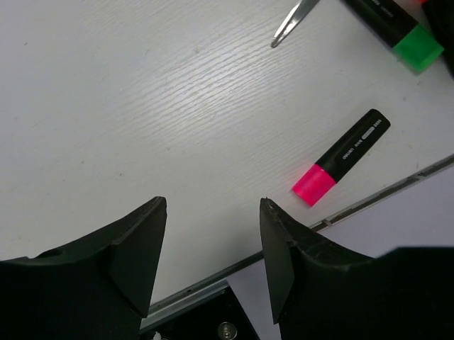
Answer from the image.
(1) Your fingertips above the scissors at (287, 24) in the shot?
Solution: no
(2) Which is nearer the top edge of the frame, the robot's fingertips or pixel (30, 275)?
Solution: the robot's fingertips
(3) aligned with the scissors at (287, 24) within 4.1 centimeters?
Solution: no
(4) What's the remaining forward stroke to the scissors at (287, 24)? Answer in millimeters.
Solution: roughly 188 millimeters
